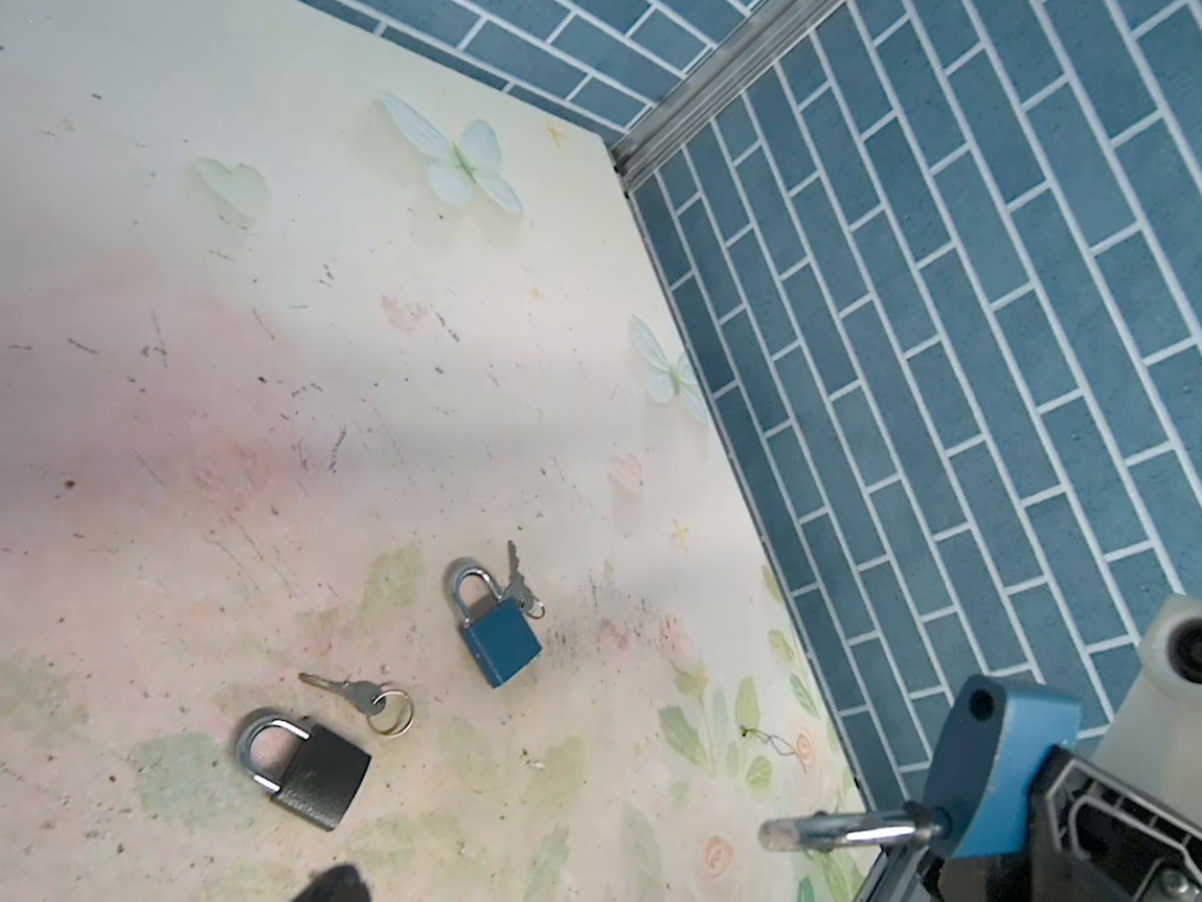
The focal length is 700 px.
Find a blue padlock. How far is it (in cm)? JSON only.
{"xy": [498, 632], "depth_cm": 39.5}
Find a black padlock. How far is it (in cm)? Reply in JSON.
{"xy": [323, 772], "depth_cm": 30.2}
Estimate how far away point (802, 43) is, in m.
0.67
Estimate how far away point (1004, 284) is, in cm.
60.0
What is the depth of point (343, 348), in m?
0.40
